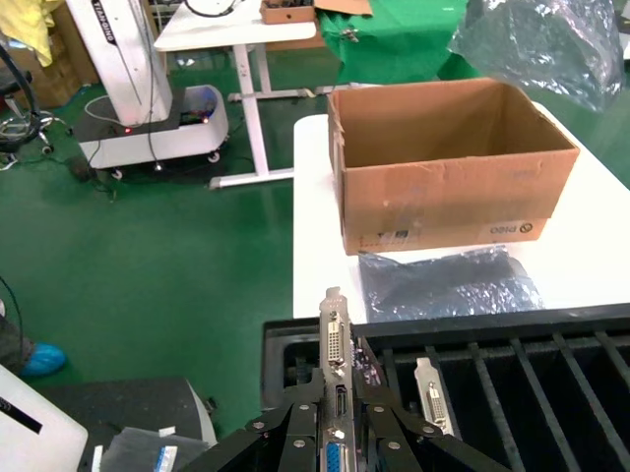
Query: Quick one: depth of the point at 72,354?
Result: 1.308 m
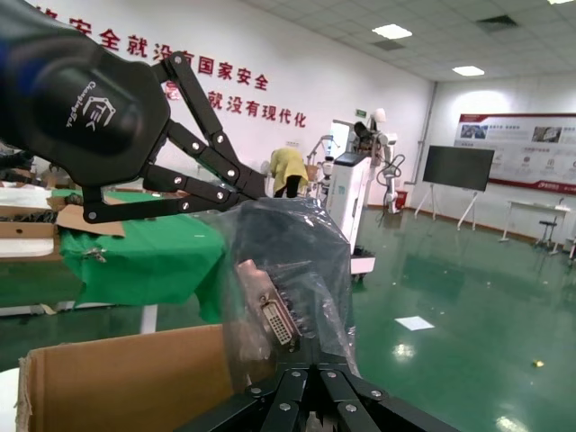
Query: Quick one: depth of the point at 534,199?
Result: 6.892 m
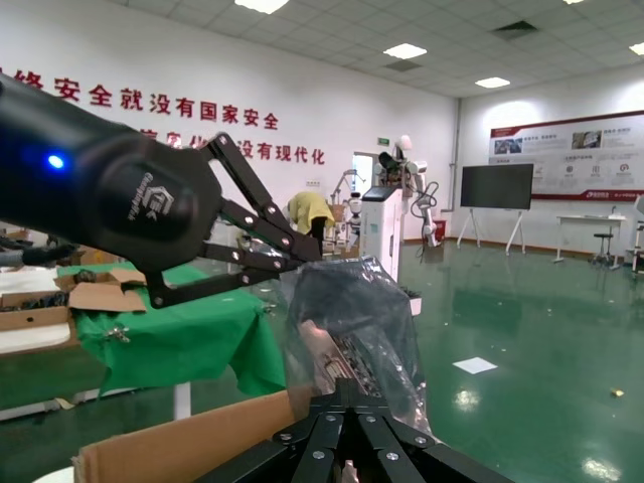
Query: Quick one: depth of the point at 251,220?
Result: 0.252 m
